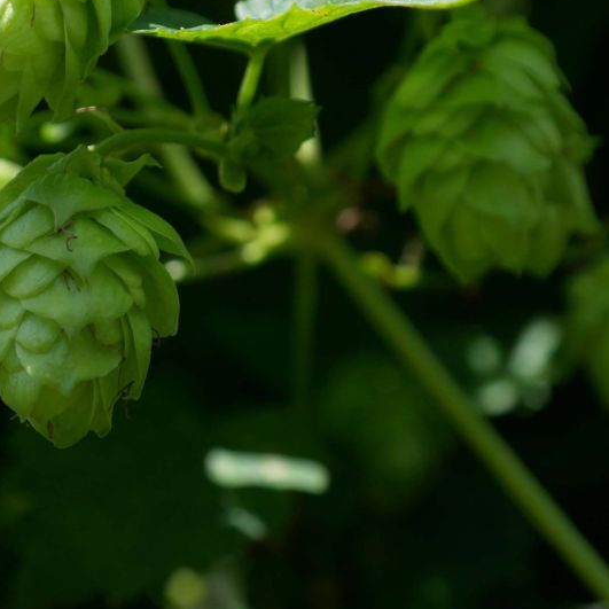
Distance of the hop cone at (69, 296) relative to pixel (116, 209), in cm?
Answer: Close to 1.6cm.
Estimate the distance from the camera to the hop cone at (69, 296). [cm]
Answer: Approximately 26.6cm.
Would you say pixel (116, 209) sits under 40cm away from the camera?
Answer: yes
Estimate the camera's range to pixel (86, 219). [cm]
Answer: Around 27.3cm.
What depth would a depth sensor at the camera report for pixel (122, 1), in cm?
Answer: Approximately 27.6cm.
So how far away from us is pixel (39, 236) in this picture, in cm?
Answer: Its depth is about 27.1cm.
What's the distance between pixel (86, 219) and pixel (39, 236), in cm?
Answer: approx 0.7cm
